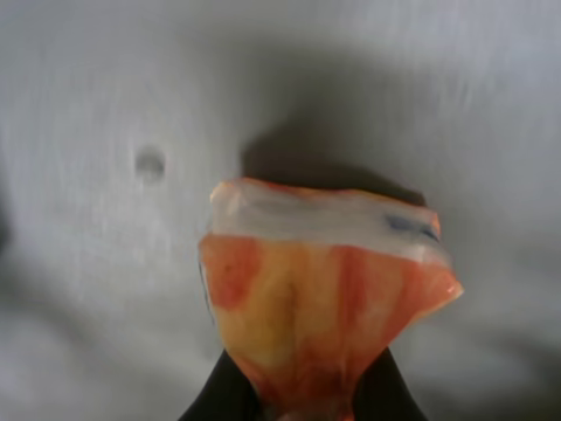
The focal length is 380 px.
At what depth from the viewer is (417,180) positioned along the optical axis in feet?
0.284

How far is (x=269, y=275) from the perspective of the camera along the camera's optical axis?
0.237 feet

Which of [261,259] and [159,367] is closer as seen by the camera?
[261,259]

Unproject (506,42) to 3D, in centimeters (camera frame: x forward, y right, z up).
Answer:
(7.2, 4.3, 3.2)

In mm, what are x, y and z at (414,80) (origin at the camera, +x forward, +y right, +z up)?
(76, 27, 26)

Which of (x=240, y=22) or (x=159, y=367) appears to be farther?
(x=159, y=367)

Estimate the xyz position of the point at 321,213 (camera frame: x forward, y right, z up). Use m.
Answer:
(0.080, 0.009, -0.001)

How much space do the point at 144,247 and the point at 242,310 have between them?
0.134 ft

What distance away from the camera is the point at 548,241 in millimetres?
92

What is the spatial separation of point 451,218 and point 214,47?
6.6cm

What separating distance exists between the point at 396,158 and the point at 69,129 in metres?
0.073

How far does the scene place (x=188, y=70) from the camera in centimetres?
7.7

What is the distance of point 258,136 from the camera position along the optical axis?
3.29 inches

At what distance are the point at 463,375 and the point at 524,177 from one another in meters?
0.068

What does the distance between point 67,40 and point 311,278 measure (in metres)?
0.067

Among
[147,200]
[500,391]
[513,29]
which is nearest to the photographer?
[513,29]

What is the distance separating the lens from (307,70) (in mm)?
76

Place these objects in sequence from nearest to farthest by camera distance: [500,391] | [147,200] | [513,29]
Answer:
[513,29], [147,200], [500,391]

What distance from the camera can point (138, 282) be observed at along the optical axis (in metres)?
0.107

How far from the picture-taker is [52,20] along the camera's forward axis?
0.243ft

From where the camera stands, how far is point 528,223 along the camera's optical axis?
0.296ft

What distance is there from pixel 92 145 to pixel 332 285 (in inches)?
2.44
